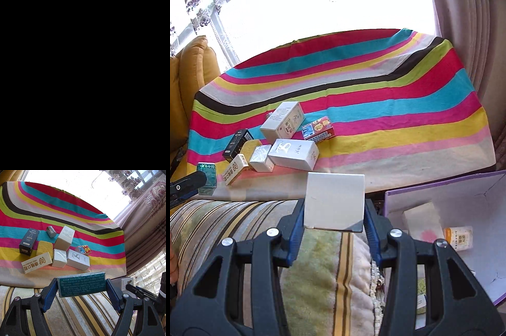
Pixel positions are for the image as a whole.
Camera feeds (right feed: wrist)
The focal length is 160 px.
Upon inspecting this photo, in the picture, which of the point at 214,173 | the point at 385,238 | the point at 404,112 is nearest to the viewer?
the point at 385,238

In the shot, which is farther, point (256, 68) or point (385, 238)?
point (256, 68)

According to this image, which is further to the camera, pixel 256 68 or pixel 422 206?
pixel 256 68

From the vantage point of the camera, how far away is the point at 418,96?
346 mm

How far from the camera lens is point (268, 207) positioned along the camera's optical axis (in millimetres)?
208

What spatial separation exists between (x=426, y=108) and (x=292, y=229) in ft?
1.234

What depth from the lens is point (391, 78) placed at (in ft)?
1.364

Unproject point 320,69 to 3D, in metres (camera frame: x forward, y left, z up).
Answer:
(0.532, 0.066, 0.381)

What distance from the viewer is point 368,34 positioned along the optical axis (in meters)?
0.467

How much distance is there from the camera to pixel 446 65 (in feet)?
0.902

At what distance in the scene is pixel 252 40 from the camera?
1.615 ft

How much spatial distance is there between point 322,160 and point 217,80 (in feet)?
1.949

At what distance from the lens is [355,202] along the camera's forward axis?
4.01 inches

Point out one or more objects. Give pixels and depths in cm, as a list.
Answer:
- plain white box (335,198): 10.3 cm
- plush striped cushion (317,253): 14.1 cm

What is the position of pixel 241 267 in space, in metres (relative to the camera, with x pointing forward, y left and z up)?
(0.063, 0.052, -0.055)

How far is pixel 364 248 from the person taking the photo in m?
0.172

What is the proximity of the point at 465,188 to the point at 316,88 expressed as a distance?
1.588ft

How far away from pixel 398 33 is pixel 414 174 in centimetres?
59.1
